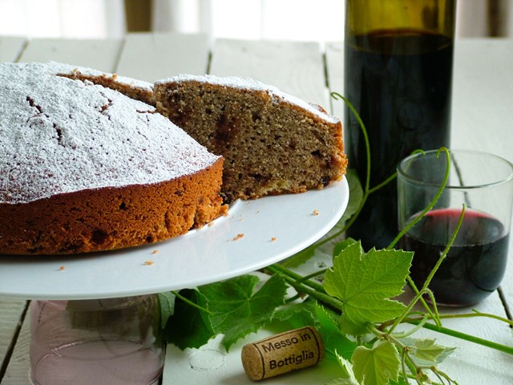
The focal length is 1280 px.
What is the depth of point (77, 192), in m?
0.62
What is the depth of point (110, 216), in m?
0.63
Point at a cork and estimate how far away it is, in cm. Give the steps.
Pixel: (282, 353)
Edges: (242, 365), (321, 342)
Size in the image = √((321 − 242)² + (365 − 342)²) = 82 px
Real size ≈ 4.5 cm
Depth = focal length × real size / size in the image = 1280 × 4.5 / 82 = 70.2 cm
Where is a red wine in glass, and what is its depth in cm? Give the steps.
Pixel: (462, 258)
Edges: (405, 235), (503, 272)
Size in the image = √((503 − 405)² + (272 − 235)²) = 105 px
Real size ≈ 6.3 cm
Depth = focal length × real size / size in the image = 1280 × 6.3 / 105 = 76.8 cm
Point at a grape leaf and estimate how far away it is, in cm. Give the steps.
Pixel: (367, 285)
Edges: (343, 330), (387, 249)
Size in the image = √((387 − 343)² + (330 − 249)²) = 92 px
Real size ≈ 4.7 cm
Depth = focal length × real size / size in the image = 1280 × 4.7 / 92 = 65.4 cm
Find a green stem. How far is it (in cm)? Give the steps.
Pixel: (430, 203)
Edges: (391, 248), (450, 154)
Size in the image = √((450 − 391)² + (248 − 154)²) = 111 px
Real size ≈ 5.9 cm
Depth = focal length × real size / size in the image = 1280 × 5.9 / 111 = 68.0 cm
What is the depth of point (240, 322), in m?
0.72
